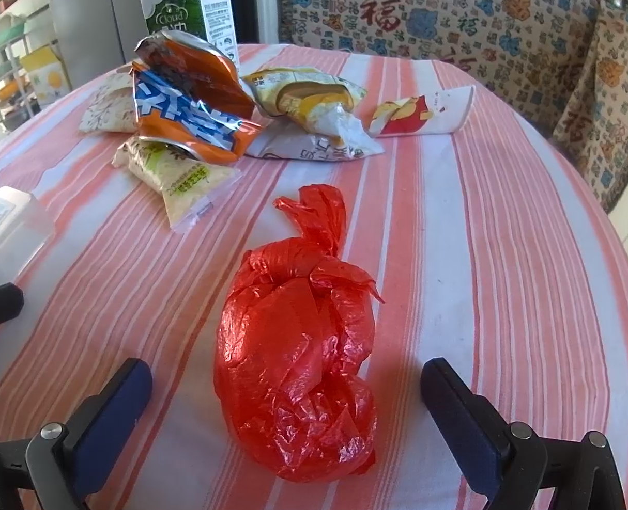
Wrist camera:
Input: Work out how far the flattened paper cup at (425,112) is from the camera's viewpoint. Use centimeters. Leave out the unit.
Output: 19.0
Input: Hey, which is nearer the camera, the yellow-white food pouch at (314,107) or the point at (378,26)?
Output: yellow-white food pouch at (314,107)
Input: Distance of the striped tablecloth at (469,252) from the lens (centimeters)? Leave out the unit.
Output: 14.3
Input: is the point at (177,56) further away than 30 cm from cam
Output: No.
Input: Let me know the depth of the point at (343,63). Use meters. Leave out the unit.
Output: 0.311
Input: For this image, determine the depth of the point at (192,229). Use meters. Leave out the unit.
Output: 0.142
